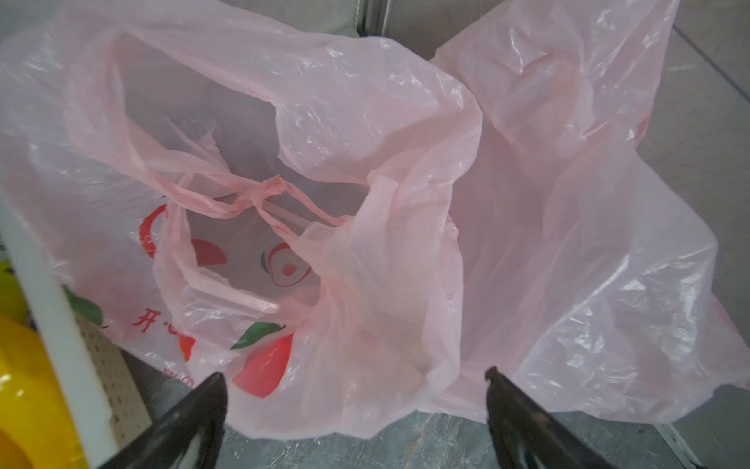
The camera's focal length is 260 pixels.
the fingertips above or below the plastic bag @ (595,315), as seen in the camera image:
below
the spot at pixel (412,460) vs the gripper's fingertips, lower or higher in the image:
lower
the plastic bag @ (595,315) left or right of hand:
right
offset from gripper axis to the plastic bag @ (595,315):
right 14.3 cm and down 2.6 cm
